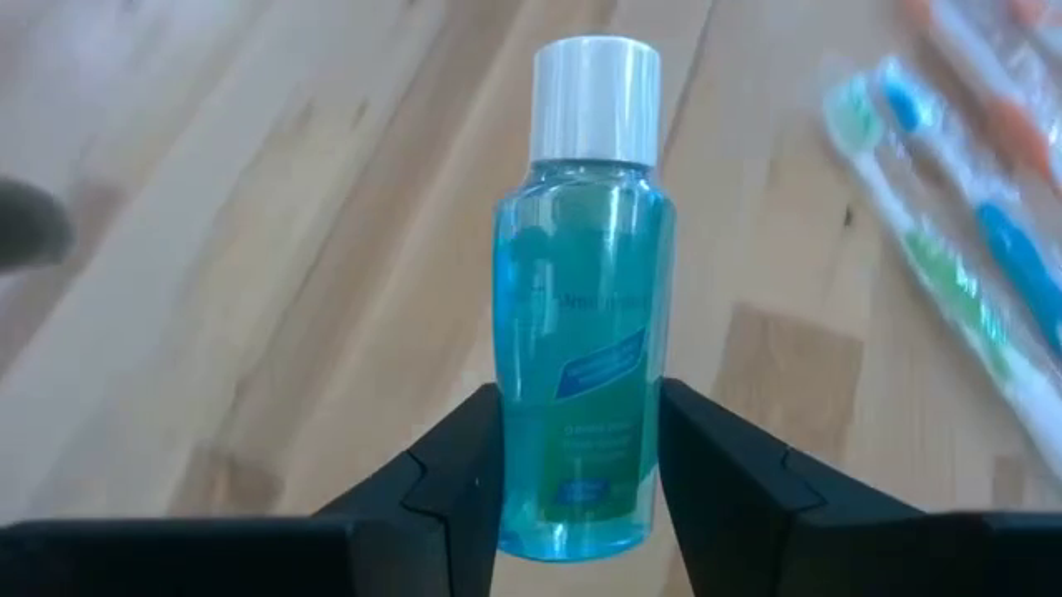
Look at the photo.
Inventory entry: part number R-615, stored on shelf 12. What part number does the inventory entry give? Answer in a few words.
Part number R-615
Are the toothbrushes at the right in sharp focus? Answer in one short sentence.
No, the toothbrushes look blurry.
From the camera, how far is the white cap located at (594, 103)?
It's about 0.088 m away.
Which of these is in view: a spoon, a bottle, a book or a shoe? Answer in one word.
Bottle
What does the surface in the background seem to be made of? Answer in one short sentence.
It seems to be made of wood.
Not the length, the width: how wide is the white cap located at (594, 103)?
It measures about 0.021 m.
